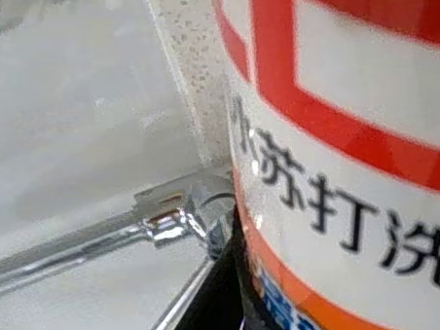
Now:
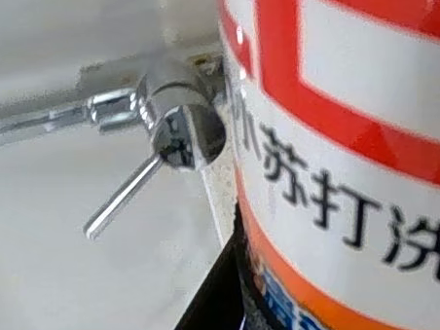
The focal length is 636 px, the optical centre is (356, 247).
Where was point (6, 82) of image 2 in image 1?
[68, 216]
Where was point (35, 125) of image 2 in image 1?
[99, 248]
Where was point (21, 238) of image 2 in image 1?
out of view
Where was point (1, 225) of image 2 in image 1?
out of view
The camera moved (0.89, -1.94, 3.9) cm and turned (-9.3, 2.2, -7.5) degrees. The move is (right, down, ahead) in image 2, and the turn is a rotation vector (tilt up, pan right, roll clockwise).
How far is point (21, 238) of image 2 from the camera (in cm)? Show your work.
Match in image 1: out of view, so can't triangulate
Estimated depth ≈ 52.2 cm
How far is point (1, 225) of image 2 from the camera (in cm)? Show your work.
Match in image 1: out of view, so can't triangulate
Estimated depth ≈ 50.9 cm
